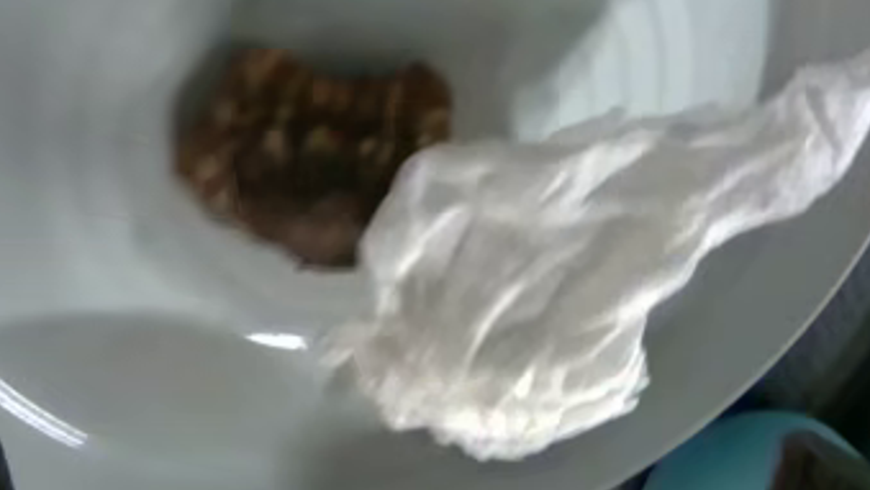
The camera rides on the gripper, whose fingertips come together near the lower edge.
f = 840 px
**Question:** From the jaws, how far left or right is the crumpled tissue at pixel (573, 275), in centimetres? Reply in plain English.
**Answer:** Lining my fingers up with the crumpled tissue at pixel (573, 275) takes a sideways move of 2.5 centimetres right.

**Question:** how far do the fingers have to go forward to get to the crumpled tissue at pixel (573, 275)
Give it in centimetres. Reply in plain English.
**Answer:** Moving straight along its axis, the tool tip reaches the level of the crumpled tissue at pixel (573, 275) after 2.8 centimetres.

